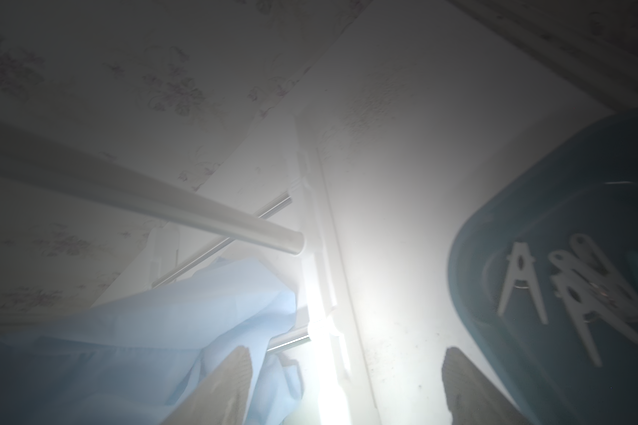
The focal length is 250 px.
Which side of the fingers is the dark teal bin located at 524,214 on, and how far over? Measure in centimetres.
Right: 14.1 centimetres
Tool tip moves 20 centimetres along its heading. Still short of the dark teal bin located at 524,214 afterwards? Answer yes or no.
No
